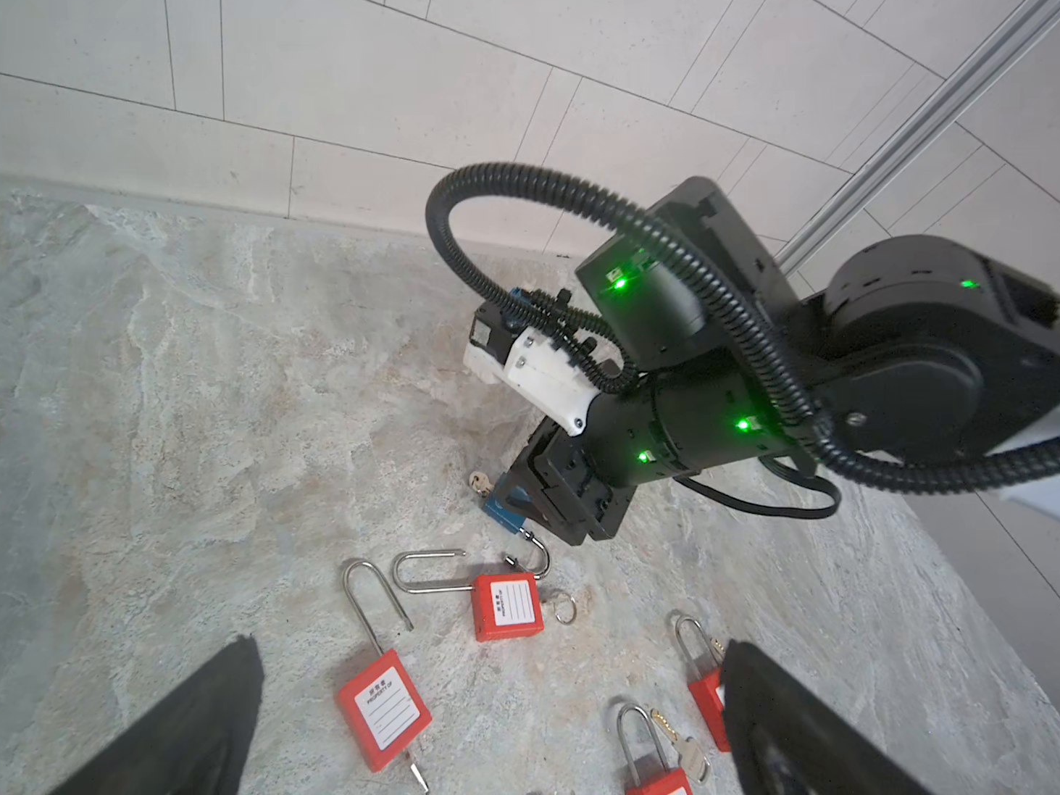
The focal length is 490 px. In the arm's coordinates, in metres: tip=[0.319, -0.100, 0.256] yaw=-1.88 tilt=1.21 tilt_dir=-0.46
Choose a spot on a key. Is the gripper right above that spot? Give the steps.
Key: at (693, 760)
Going straight down, the gripper lands at: (318, 785)
Offset right in the image ~ 0.261 m
Offset up in the image ~ 0.016 m
Image right, in the arm's axes = (cos(yaw), sin(yaw)) = (cos(-1.88), sin(-1.88)) = (-0.304, -0.953)
Image up, in the arm's axes = (-sin(yaw), cos(yaw)) = (0.953, -0.304)
Move = offset right * image right + offset up * image up = 0.261 * (-0.304, -0.953) + 0.016 * (0.953, -0.304) = (-0.064, -0.254) m
Goal = tip + move = (0.319, -0.100) + (-0.064, -0.254) = (0.255, -0.354) m
Length of the move = sqrt((-0.064)**2 + (-0.254)**2) = 0.262 m
Lined up (within 0.02 m)? 0.262 >= 0.02, so no
